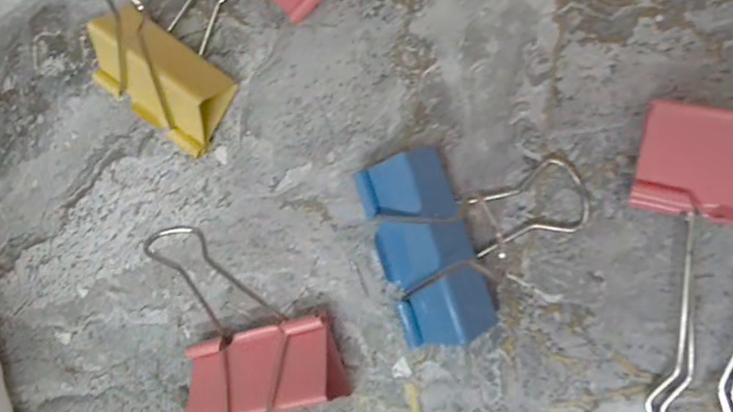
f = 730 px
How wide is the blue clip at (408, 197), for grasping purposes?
2.7 cm
